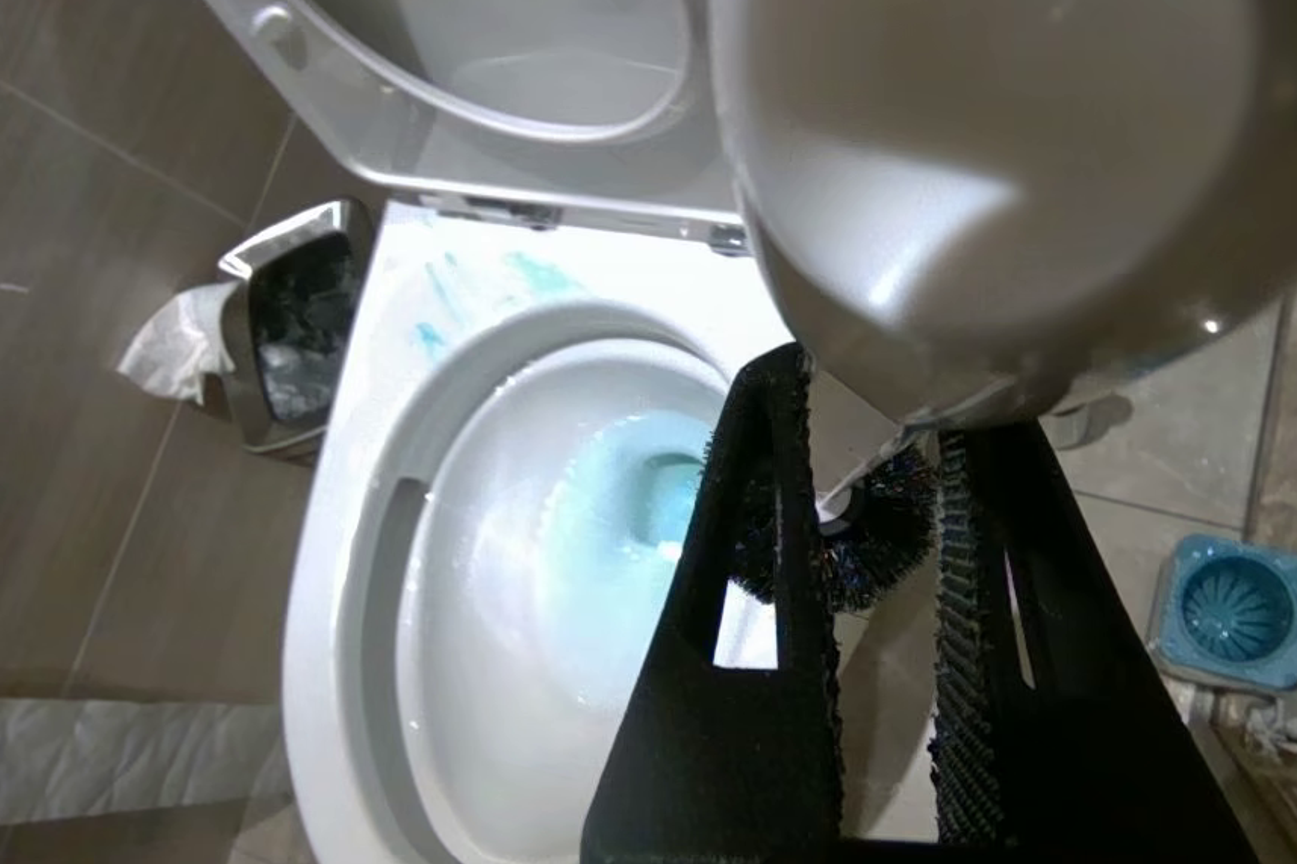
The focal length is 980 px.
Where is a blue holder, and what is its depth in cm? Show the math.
Location: (1238, 599)
Opposite edges: (1225, 679), (1255, 546)
Span in the image = √((1255 − 1225)² + (679 − 546)²) = 136 px
True span ≈ 10.3 cm
Distance from the camera = focal length × true span / span in the image = 980 × 10.3 / 136 = 74.2 cm
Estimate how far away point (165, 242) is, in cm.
87.5
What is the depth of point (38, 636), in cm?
85.0
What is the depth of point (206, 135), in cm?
88.5
